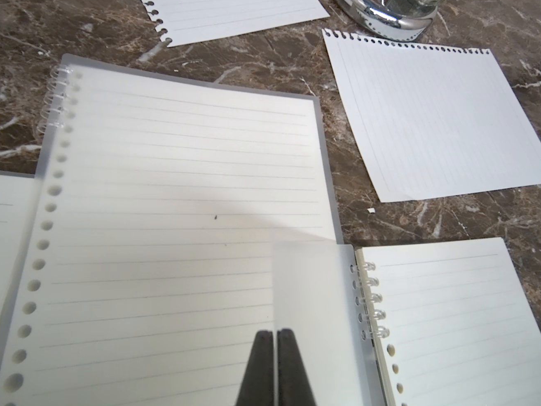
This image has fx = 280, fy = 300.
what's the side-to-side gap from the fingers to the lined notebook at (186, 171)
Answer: 5.7 centimeters to the left
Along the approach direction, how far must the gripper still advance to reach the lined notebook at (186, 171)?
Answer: 10.6 centimeters
